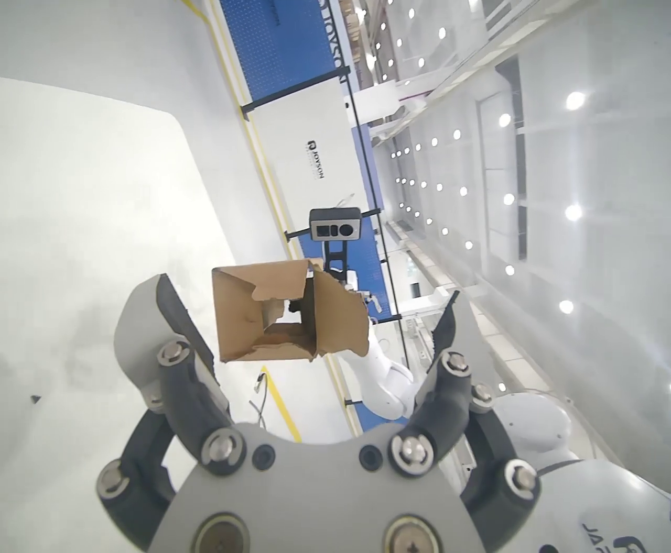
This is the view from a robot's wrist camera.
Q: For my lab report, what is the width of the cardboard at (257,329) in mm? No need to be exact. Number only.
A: 77
